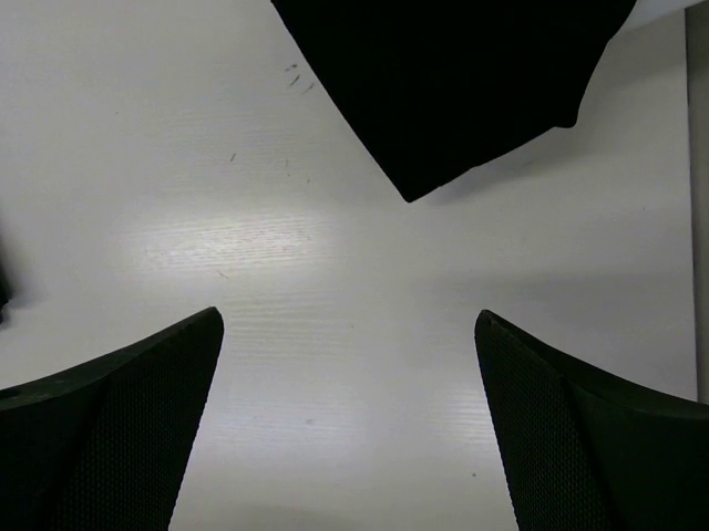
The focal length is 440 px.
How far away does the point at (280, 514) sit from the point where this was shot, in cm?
The depth is 36.7 centimetres.
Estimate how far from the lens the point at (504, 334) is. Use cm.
Looks like 11.9 centimetres.
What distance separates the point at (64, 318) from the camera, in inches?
Around 15.1 inches.
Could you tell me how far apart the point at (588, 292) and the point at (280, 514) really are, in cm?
Roughly 31.2 centimetres in a straight line.
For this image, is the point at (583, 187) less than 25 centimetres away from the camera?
no
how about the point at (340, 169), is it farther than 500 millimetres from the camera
no
